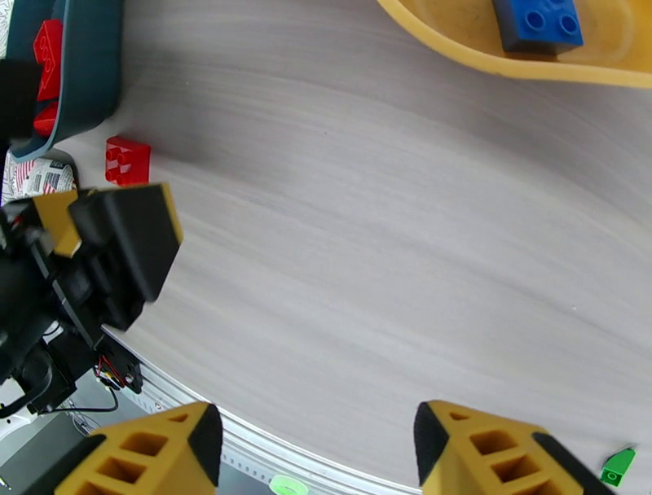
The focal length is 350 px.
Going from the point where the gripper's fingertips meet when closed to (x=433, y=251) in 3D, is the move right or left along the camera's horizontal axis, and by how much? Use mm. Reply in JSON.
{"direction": "right", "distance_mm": 58}

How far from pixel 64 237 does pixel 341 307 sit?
20.0 cm

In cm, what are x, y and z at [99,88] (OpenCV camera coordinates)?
(-16.1, -11.8, 18.2)

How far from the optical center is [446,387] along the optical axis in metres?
0.211

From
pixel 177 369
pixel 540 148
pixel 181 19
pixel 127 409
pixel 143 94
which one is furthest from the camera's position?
pixel 127 409

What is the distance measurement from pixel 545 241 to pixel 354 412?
0.616ft

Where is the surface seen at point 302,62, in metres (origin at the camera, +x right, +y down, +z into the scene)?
(-0.011, -0.102, 0.163)

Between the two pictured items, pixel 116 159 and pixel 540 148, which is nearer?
pixel 540 148

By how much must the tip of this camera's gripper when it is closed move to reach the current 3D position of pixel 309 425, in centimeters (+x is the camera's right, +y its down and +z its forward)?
(-1.4, 10.3, 18.4)

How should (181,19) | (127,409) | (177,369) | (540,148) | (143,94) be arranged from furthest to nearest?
(127,409)
(177,369)
(143,94)
(181,19)
(540,148)

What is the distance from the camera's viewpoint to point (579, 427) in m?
0.185

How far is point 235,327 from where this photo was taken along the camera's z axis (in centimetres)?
25.5

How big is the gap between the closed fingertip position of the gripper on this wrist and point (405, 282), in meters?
0.117

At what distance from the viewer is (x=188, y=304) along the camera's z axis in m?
0.264

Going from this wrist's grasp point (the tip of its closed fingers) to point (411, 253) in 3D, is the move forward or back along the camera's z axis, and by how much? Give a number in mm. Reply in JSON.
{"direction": "forward", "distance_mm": 95}

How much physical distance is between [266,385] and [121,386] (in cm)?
25.3

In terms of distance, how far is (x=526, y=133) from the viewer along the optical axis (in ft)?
0.456

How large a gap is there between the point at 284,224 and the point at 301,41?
0.357ft

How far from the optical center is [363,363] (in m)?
0.226

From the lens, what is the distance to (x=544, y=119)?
0.132 metres

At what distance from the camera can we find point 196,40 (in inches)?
6.94

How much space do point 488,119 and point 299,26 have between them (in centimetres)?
11.1

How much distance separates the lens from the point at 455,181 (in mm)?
162

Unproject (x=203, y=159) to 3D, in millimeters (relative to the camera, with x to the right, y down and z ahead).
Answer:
(-78, -60, 208)

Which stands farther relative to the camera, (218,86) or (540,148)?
(218,86)

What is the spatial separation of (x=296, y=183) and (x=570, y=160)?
154 millimetres
